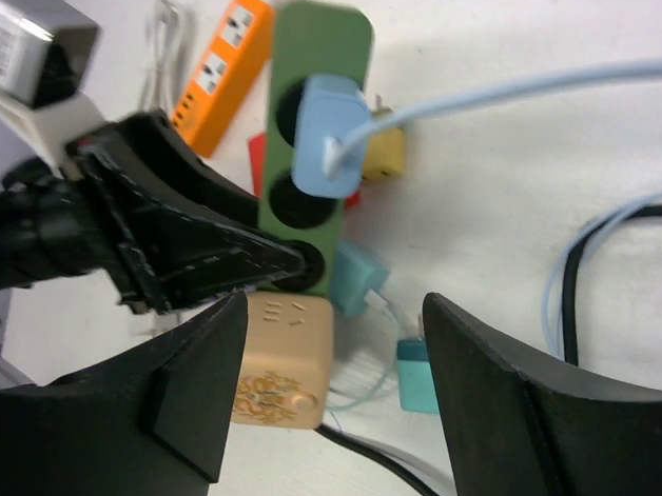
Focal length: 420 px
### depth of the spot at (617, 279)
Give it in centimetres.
22.3 cm.

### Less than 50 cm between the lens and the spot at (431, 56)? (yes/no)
Yes.

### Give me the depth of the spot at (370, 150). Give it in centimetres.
29.2 cm.

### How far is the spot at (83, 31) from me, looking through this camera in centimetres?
19.6 cm.

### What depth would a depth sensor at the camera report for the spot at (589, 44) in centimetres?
24.3 cm.

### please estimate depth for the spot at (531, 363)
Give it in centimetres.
8.1 cm.

